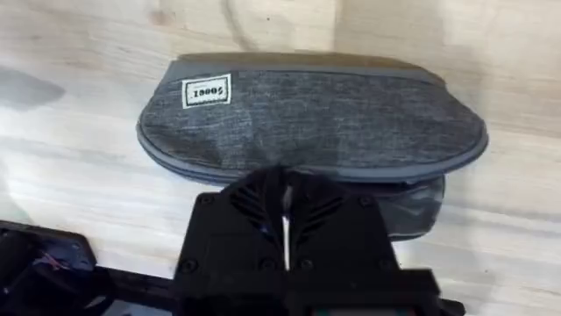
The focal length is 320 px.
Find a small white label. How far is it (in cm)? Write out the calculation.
Pixel: (205, 90)
Opposite edges: (182, 94), (230, 88)
Apparent size = sqrt((230 - 182)^2 + (94 - 88)^2) = 48 px
Actual size: about 3.5 cm
Depth = focal length * actual size / apparent size = 320 * 3.5 / 48 = 23.3 cm
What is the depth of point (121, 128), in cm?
30.9
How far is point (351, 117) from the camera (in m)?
0.20
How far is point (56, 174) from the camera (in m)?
0.36
